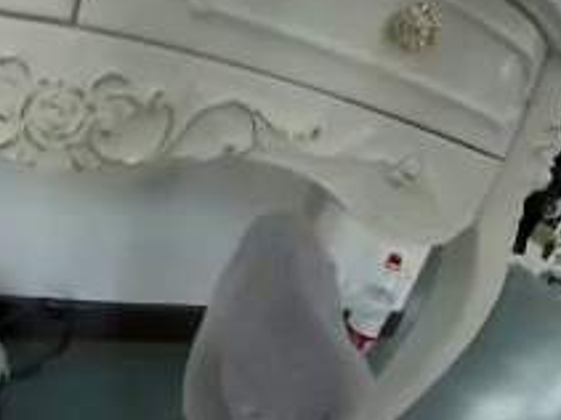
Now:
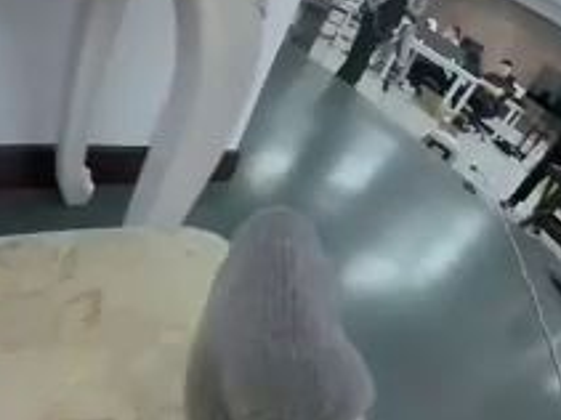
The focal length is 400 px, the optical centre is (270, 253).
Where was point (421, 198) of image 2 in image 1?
[546, 334]
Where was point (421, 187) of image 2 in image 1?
[546, 325]
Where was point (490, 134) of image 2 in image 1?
out of view
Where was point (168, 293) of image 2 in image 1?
out of view
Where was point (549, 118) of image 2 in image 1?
out of view
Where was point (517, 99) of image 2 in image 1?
out of view
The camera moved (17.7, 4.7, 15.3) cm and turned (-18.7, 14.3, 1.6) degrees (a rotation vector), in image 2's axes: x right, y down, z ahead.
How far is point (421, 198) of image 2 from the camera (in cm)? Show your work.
In image 1: (546, 334)
Lens distortion: too large to triangulate
Depth by eye ≈ 176.2 cm
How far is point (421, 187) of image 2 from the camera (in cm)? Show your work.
In image 1: (546, 325)
Lens distortion: too large to triangulate
Depth by eye ≈ 188.2 cm
